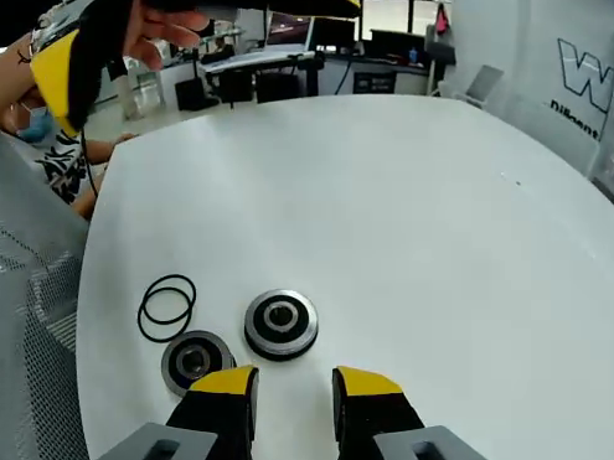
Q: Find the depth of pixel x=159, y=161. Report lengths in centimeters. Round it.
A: Roughly 34 centimeters.
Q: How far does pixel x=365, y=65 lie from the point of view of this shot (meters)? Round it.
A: Depth: 1.75 meters.
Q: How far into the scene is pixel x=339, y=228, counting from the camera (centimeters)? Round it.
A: Somewhere near 23 centimeters.
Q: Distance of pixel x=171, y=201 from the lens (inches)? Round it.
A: I'd say 10 inches.
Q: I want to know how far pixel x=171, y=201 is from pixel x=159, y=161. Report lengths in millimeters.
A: ~128 millimeters
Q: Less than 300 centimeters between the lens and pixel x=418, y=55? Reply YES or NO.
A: YES
